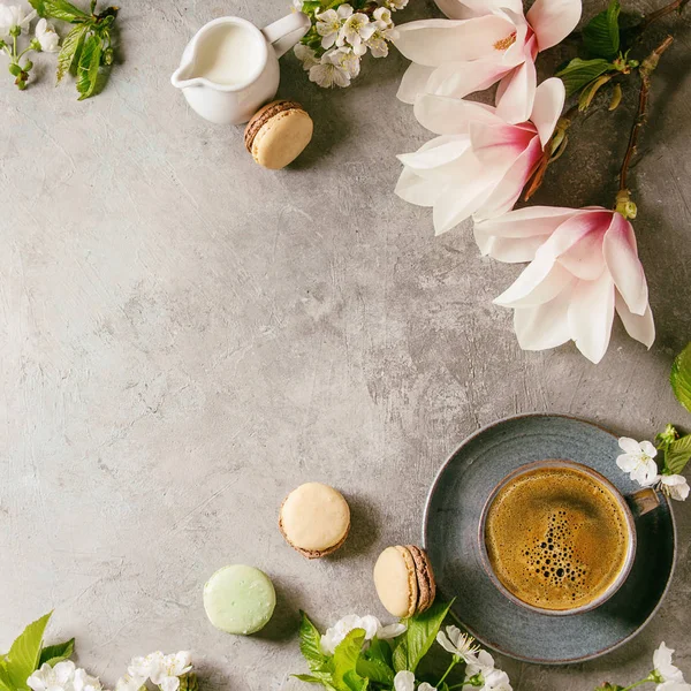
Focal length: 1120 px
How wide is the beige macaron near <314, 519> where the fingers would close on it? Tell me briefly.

0.044 m or so.

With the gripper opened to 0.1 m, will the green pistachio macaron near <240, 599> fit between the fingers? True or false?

True

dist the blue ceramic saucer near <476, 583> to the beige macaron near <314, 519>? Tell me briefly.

approx 0.107 m

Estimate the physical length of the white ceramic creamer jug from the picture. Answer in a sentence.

I make the white ceramic creamer jug about 0.087 m.

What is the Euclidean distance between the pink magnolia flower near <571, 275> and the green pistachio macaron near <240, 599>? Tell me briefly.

About 0.284 m apart.

